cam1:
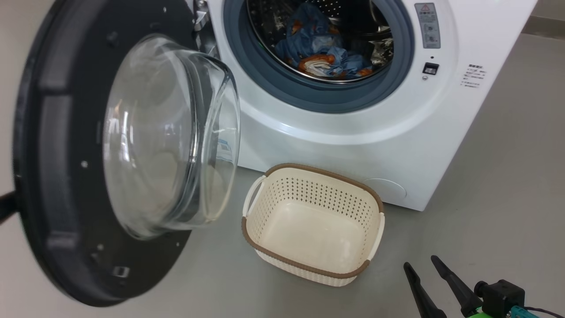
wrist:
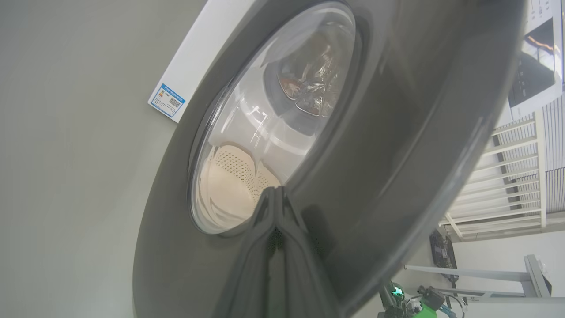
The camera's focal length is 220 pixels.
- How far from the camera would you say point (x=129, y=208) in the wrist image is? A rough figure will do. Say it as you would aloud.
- five hundred ten millimetres
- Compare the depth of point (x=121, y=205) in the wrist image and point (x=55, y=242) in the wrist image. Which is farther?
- point (x=121, y=205) in the wrist image
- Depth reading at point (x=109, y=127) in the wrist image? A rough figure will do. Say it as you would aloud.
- five hundred forty millimetres
